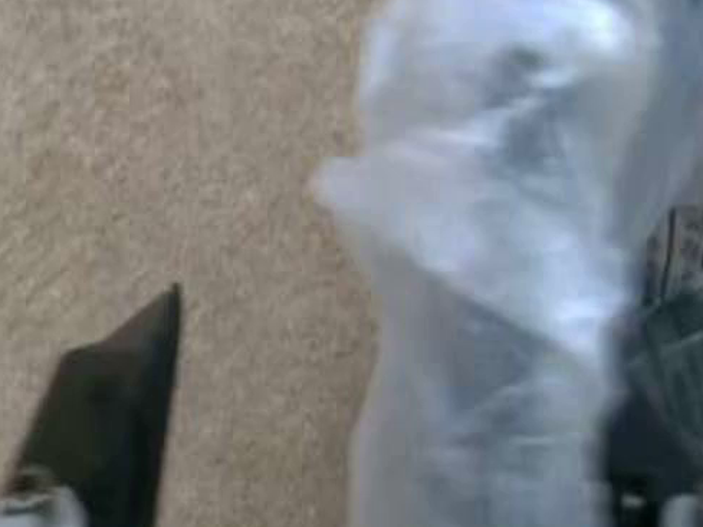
<question>Length of the straight line joining point x=82, y=53 and point x=236, y=46, in cm?</question>
<answer>~7.5 centimeters</answer>
<question>distance point x=260, y=478 and point x=249, y=63
Report lengths in cm.</question>
<answer>~15.4 centimeters</answer>
<question>Please give distance of point x=94, y=69 from point x=250, y=333. Report lengths in cm.</question>
<answer>~12.4 centimeters</answer>
<question>Find the depth of point x=249, y=63. Report lengths in cm.</question>
<answer>~35.4 centimeters</answer>
<question>Along the viewing direction, how far away is point x=250, y=333, in cm?</question>
<answer>~32.4 centimeters</answer>
<question>In this picture, how far from the camera is point x=278, y=437, in cm?</question>
<answer>~31.7 centimeters</answer>
<question>Is the gap between the camera and point x=82, y=53 smaller than 52 centimeters?</question>
<answer>yes</answer>
